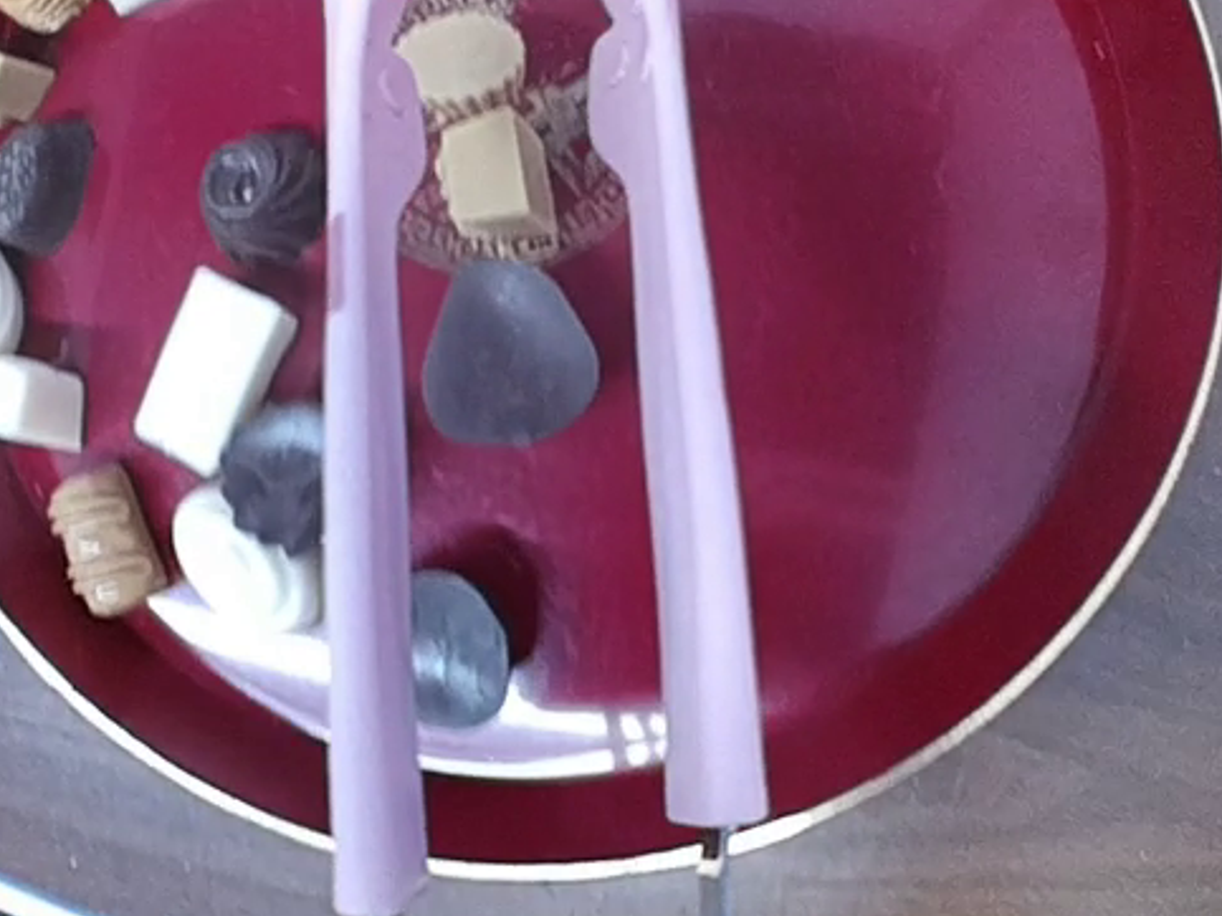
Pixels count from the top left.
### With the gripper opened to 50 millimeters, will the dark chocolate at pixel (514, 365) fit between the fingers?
Yes

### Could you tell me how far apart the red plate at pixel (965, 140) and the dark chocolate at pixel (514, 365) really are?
107 millimeters

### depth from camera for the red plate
152 millimeters

